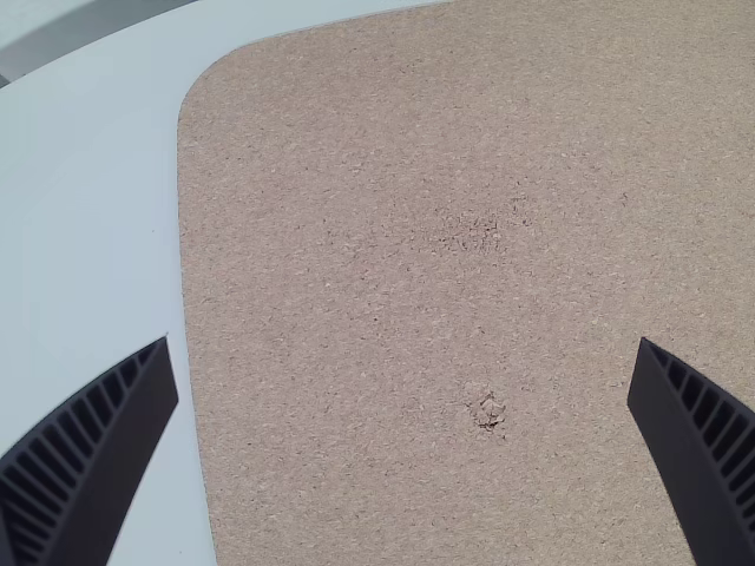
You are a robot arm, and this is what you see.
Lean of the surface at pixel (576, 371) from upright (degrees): 90 degrees
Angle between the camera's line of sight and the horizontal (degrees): 75 degrees
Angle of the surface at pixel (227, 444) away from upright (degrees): 89 degrees
